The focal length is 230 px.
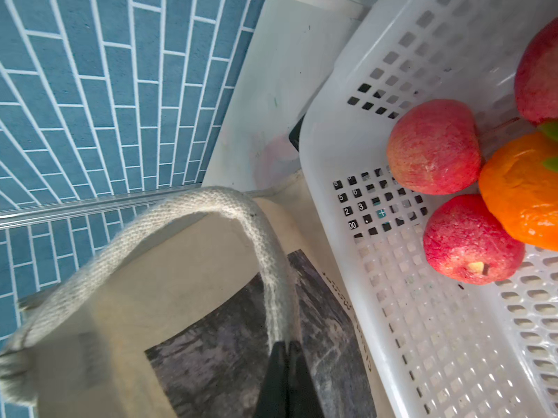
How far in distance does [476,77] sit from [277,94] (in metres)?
0.273

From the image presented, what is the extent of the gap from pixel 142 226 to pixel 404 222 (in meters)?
0.187

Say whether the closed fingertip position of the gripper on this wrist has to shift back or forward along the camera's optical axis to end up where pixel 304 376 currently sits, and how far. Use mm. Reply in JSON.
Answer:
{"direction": "back", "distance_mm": 21}

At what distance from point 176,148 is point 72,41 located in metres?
0.311

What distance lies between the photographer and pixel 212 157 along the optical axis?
27.02 inches

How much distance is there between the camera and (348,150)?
19.2cm

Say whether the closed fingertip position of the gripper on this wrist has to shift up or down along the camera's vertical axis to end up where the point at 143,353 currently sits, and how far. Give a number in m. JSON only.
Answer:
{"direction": "down", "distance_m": 0.043}

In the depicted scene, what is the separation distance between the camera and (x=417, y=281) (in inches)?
7.00

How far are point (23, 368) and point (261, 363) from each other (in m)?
0.148

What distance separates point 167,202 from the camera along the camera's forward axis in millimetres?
129

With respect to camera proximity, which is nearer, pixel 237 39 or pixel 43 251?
pixel 237 39

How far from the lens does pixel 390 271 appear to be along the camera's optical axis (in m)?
0.175

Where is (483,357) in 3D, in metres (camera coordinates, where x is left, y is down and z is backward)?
(-0.156, 0.106, -0.171)

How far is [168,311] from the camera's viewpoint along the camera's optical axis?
18.3cm

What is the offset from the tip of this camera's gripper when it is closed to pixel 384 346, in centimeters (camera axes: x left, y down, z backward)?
(-7.2, 3.5, -6.7)

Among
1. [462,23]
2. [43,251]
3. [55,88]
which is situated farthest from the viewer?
[43,251]

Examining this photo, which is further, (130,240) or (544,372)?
(544,372)

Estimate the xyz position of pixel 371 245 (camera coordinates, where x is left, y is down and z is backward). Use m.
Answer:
(-0.071, 0.026, -0.178)

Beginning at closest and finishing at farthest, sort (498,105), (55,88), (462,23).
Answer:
(462,23)
(498,105)
(55,88)

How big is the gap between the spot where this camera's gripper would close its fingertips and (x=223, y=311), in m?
0.116

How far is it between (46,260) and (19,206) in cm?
14.4

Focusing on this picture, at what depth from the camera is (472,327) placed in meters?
0.176

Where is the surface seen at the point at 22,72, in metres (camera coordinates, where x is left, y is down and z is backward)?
(0.376, -0.188, -0.366)

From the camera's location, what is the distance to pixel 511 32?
0.132 meters

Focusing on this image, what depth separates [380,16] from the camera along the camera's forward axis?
0.124 metres

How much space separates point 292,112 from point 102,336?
0.324 meters

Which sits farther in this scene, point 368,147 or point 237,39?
point 237,39
